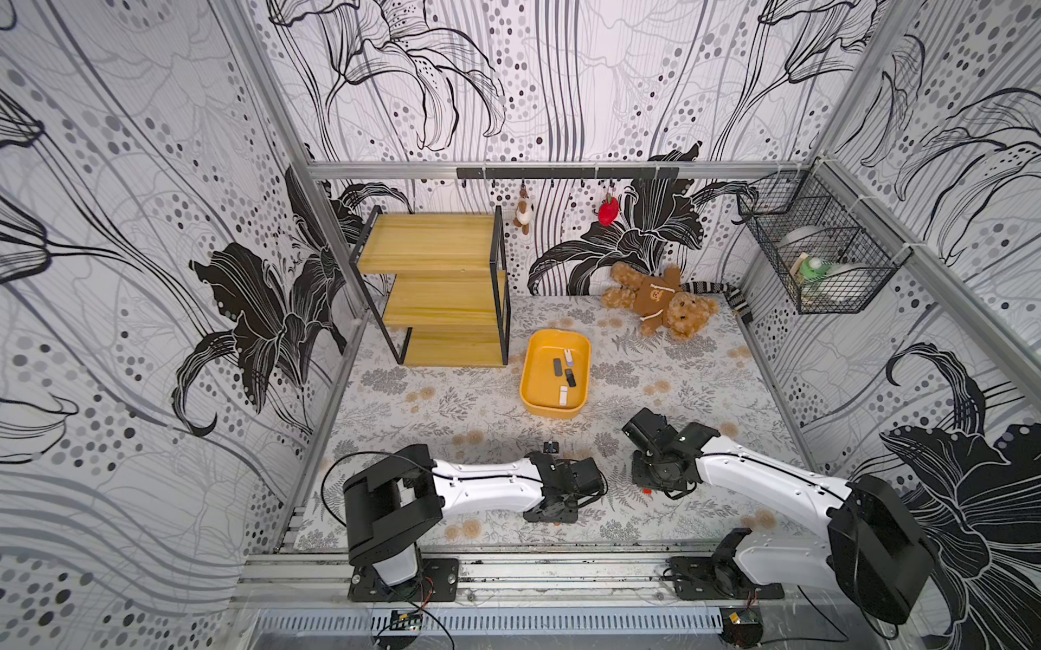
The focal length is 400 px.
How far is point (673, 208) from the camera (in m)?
1.051
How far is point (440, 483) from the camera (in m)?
0.466
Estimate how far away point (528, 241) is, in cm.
113.2
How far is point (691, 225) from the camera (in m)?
1.086
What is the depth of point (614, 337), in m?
1.136
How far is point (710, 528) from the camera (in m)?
0.809
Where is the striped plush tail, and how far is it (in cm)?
(736, 298), 123.1 cm
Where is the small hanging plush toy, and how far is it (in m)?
(524, 212), 0.957 m
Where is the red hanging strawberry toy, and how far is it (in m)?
(608, 211), 0.961 m
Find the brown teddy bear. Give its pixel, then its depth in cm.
(659, 300), 111.7 cm
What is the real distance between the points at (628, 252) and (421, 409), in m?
0.725
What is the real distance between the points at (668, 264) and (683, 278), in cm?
9.6
